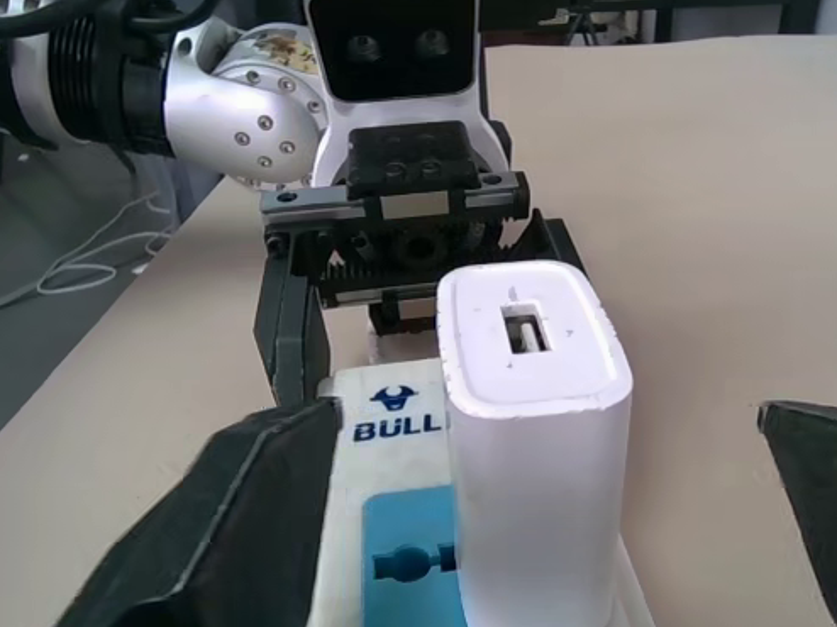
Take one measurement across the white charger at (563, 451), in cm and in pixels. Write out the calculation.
Physical size ~ 2.5 cm
Opposite edges: (452, 462), (626, 446)
Size in pixels = sqrt((626 - 452)**2 + (462 - 446)**2) = 175 px
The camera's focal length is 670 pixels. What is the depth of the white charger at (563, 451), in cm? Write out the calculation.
Depth = focal length * physical size / size in pixels = 670 * 2.5 / 175 = 9.6 cm
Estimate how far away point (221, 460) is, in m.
0.072
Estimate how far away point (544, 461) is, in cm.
9.2
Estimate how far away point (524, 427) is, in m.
0.089
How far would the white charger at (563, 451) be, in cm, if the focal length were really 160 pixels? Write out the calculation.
Depth = focal length * physical size / size in pixels = 160 * 2.5 / 175 = 2.3 cm
